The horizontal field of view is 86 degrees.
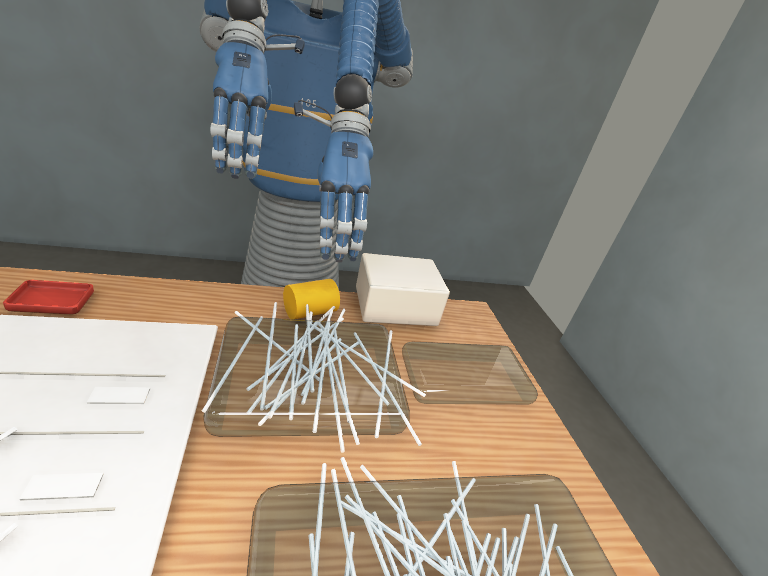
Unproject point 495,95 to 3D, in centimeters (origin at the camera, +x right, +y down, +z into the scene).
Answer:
(63.4, -109.4, 233.0)

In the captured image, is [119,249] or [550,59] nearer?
[550,59]

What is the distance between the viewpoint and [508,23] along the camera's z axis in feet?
7.024

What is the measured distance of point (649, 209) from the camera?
2.018 m

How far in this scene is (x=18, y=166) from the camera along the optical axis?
2.135 meters

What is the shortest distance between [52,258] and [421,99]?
2.240 meters

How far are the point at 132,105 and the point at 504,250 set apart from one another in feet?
7.836

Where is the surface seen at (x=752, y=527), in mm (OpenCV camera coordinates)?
(1342, 872, 1493)

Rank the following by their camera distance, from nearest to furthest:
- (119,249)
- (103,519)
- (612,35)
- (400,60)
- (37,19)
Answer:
1. (103,519)
2. (400,60)
3. (37,19)
4. (612,35)
5. (119,249)

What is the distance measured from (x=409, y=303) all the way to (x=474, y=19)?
5.880 feet

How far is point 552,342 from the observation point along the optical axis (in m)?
2.562

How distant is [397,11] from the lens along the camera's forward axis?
47.06 inches

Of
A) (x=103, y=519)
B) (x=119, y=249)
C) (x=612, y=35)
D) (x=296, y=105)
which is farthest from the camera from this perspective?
(x=119, y=249)

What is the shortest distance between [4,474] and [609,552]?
3.133 ft

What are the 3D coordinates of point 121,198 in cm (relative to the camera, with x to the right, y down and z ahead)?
(-147.7, -50.4, 230.7)

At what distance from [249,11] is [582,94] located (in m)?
2.186

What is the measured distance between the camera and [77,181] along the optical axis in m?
2.221

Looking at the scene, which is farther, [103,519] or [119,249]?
[119,249]

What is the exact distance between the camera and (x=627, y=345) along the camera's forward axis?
2.085 meters

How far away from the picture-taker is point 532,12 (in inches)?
83.90

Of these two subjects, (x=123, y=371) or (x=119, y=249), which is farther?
(x=119, y=249)

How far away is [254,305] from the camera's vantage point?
1072 millimetres

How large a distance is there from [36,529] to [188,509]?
0.601 ft
